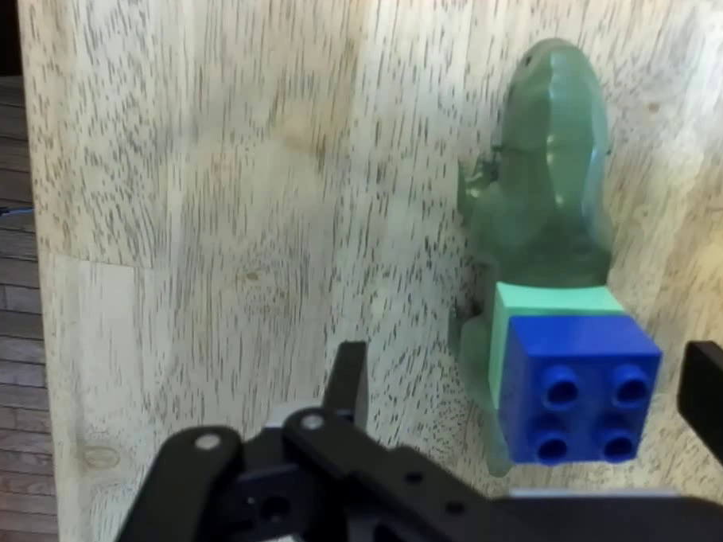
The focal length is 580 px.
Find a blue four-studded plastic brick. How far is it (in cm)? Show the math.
Location: (581, 359)
Edge pixels: (501, 389), (652, 389)
Span in the image = 652 - 501 = 151 px
Physical span: about 3.6 cm
Distance = focal length * physical span / span in the image = 580 * 3.6 / 151 = 13.8 cm
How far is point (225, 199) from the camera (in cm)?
20.6
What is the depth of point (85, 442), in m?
0.241
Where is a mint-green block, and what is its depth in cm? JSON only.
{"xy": [521, 301], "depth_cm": 15.7}
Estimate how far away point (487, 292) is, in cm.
18.4
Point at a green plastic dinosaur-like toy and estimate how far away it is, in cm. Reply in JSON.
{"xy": [531, 201], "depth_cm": 16.4}
